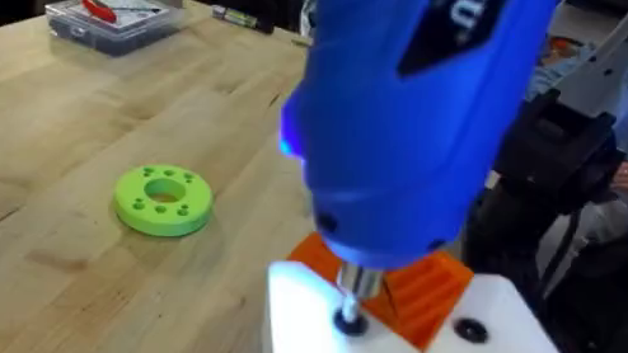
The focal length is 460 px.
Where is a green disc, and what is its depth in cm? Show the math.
Position in the image: (164, 198)
Endpoints: (113, 200), (211, 200)
Size in pixels = 211 - 113 = 98 px
True size ≈ 8.7 cm
Depth = focal length · true size / size in pixels = 460 · 8.7 / 98 = 40.8 cm
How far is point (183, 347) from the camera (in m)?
0.32
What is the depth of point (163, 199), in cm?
43.6
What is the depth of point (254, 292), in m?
0.38
